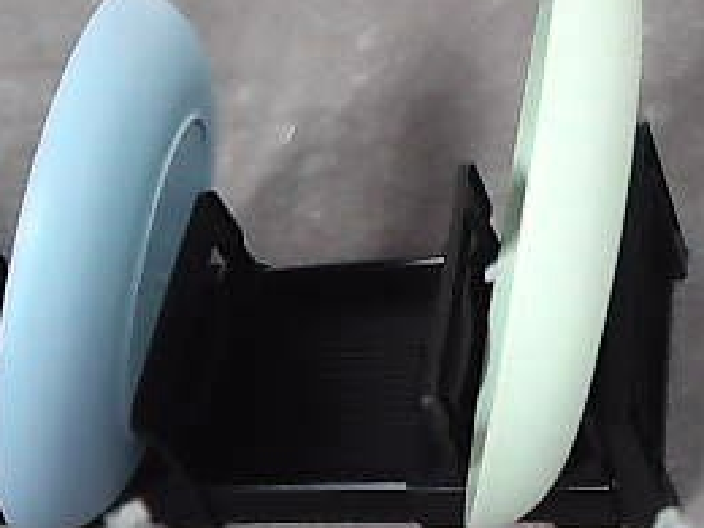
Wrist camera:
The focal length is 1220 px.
### Depth to the rack @ column 318, row 383, please. Measure in meters. Round it. Reply in plain English.
That's 0.50 m.

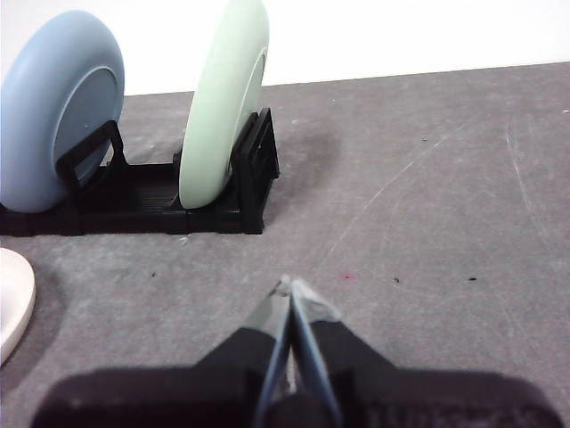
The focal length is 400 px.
### Depth to the blue plate @ column 58, row 107, please. Measure in meters. Round it. Reply in plain English.
That's 0.32 m.

